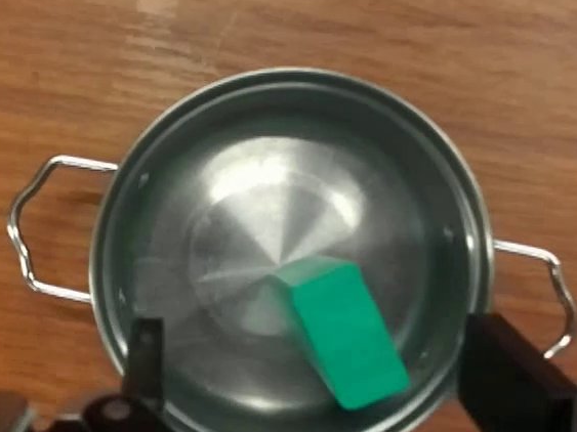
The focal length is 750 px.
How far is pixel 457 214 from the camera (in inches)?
7.56

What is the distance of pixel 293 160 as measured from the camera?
20.3 cm

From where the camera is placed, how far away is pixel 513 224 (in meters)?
0.217

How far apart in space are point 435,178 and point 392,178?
13 millimetres

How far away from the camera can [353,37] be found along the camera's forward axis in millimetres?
216

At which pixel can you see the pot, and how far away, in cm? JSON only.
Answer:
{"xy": [240, 318], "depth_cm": 20.3}

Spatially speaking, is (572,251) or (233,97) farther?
(572,251)

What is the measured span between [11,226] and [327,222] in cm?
8.4

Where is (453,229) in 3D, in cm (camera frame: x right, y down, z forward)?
(4.0, 0.4, 19.4)

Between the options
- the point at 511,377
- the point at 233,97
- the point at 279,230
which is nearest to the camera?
the point at 511,377

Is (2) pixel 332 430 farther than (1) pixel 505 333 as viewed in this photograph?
Yes

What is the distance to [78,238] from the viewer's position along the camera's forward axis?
8.08 inches

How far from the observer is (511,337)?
15.5cm

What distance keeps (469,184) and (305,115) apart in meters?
0.043

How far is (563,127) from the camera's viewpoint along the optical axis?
0.220m

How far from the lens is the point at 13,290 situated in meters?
0.201

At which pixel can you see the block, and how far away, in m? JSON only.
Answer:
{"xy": [348, 333], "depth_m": 0.182}

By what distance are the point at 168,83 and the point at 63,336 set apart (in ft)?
0.251

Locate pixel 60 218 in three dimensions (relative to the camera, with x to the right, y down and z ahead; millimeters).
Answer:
(-64, 1, 205)
